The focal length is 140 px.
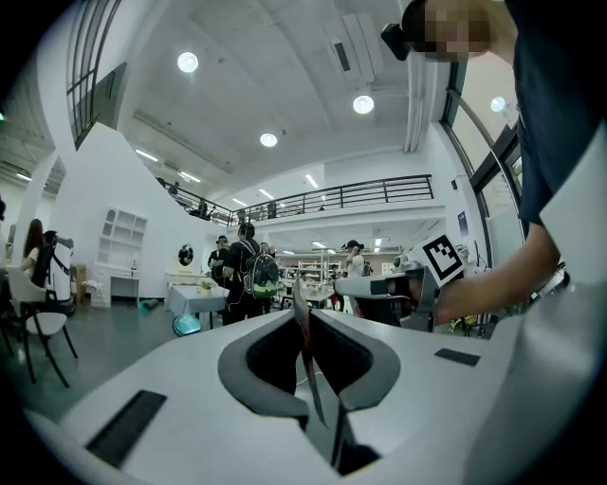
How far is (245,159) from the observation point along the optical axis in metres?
6.209

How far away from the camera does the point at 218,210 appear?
6627 millimetres

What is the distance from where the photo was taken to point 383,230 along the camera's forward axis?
525.7cm

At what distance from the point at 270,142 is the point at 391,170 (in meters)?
4.272

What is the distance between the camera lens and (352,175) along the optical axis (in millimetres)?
4909

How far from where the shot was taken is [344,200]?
15.872 ft

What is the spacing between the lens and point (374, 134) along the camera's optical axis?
4.463m

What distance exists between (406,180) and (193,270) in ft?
23.990

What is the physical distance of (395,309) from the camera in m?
0.176

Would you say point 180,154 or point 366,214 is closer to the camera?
point 366,214

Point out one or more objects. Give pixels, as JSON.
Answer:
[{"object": "tea bag", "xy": [305, 333]}]

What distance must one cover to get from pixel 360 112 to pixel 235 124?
4.438 meters

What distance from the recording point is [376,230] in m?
5.377

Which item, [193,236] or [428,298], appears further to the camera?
[193,236]

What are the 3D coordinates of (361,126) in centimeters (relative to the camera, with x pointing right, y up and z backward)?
(223.3, 446.3, -449.0)

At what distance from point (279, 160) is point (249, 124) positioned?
204.1 cm

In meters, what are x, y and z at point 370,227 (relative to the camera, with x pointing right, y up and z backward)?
(2.436, 0.485, -5.015)
